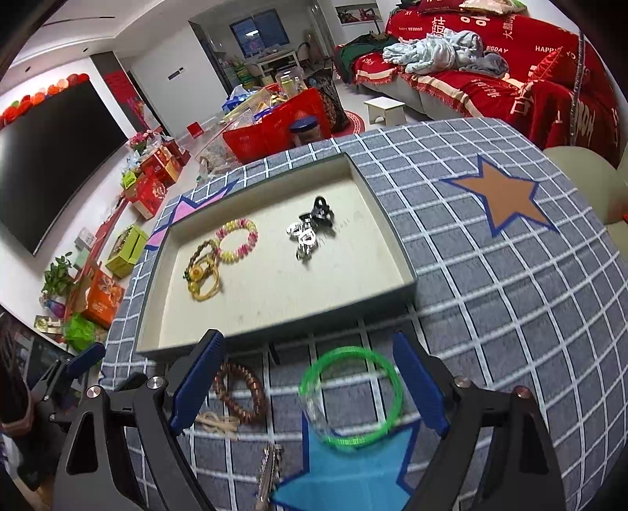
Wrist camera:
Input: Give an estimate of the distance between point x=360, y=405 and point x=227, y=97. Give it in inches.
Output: The distance is about 191.1 in.
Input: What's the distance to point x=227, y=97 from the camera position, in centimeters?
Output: Its depth is about 344.2 cm.
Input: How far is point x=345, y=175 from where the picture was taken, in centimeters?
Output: 30.3 cm, roughly.
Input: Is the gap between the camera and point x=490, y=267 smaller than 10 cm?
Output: No.
